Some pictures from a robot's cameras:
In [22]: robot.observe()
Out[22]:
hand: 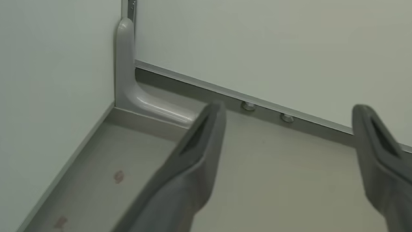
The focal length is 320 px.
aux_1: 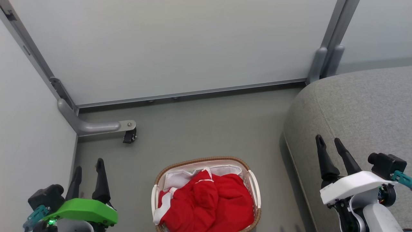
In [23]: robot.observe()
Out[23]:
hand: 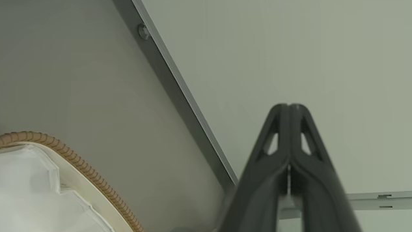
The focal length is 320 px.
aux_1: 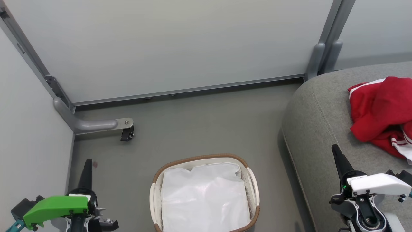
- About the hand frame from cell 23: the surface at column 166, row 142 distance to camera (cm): 81.4
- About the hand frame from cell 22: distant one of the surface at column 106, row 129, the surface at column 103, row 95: surface at column 106, row 129
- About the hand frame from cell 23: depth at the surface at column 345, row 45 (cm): 56.0
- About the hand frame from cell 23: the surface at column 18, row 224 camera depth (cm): 46.0
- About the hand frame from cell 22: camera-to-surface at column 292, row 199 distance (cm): 65.4
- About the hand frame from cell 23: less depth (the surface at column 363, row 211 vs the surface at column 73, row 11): surface at column 73, row 11
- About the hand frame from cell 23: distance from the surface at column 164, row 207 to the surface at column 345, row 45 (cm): 53.9
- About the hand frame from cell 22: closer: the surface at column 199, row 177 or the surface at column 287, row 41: surface at column 199, row 177
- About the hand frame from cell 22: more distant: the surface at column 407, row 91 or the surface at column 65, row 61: surface at column 407, row 91
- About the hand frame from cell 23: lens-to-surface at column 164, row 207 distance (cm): 78.4
